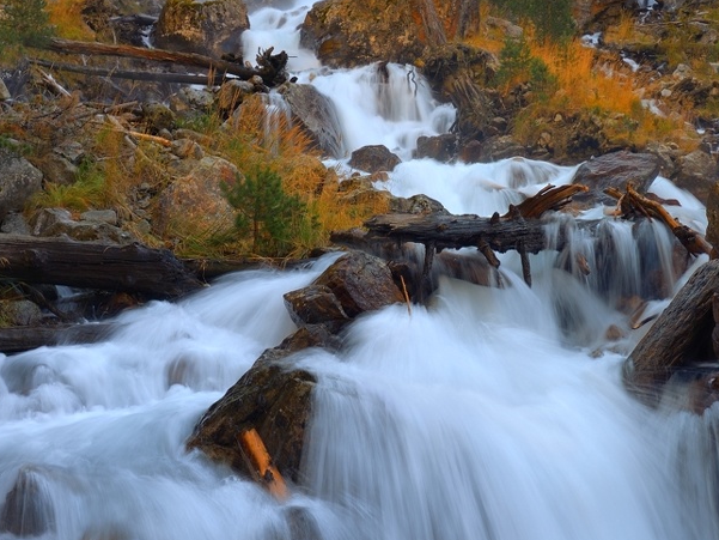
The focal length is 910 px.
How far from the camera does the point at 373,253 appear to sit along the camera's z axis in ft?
35.2

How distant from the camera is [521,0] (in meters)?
22.9

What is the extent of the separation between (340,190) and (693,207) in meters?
6.07

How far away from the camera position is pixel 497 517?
6.39 metres

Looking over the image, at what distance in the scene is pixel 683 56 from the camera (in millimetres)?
24648

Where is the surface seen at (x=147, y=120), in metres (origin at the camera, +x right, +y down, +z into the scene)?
(-3.33, -2.34, 15.07)

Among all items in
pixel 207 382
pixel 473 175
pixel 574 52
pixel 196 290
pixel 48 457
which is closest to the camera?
pixel 48 457

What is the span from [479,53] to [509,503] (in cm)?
1679

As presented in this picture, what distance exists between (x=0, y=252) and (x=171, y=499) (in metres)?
4.51

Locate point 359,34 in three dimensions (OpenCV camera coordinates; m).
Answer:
(0.07, -6.05, 24.24)

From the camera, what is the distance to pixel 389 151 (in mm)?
18697

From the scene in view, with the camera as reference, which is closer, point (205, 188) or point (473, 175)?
point (205, 188)

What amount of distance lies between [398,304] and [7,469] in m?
4.06

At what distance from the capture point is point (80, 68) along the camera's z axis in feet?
61.9

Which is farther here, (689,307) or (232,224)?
(232,224)

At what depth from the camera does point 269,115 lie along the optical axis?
1758 centimetres

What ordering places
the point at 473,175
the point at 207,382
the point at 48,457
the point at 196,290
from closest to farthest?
1. the point at 48,457
2. the point at 207,382
3. the point at 196,290
4. the point at 473,175

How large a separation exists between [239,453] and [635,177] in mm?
11099

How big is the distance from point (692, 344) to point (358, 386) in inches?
118

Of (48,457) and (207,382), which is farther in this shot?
(207,382)

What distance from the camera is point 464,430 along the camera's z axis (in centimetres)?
695

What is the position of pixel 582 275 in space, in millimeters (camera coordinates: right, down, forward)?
(2642, 78, 10554)

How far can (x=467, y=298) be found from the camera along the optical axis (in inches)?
399
